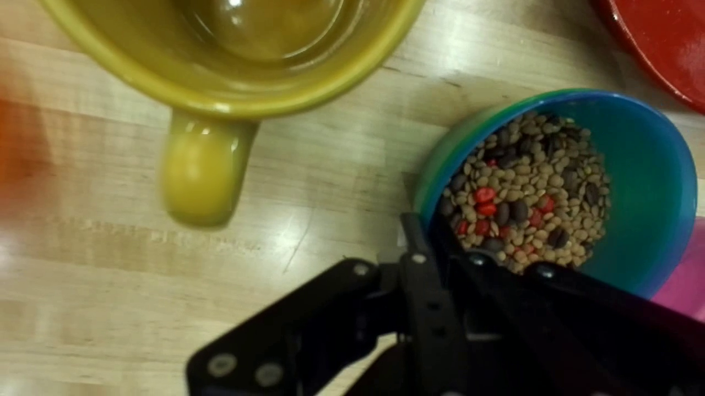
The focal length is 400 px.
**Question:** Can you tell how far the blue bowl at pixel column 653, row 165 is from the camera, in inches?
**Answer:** 7.3 inches

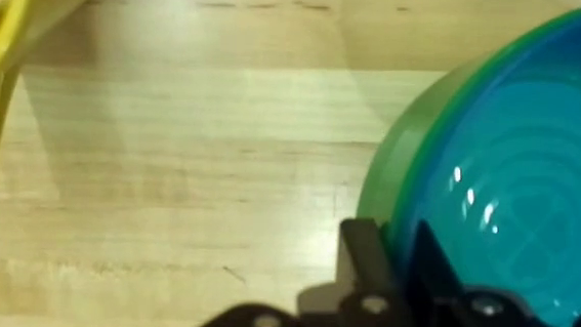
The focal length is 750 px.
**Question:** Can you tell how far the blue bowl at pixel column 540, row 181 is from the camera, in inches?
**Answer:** 8.3 inches

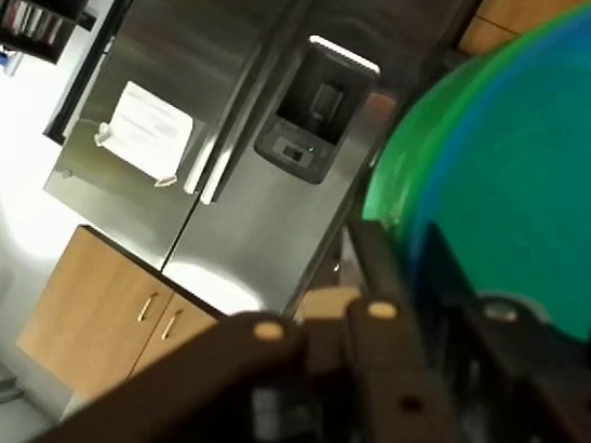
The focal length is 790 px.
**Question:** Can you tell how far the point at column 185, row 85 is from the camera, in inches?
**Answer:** 99.3 inches

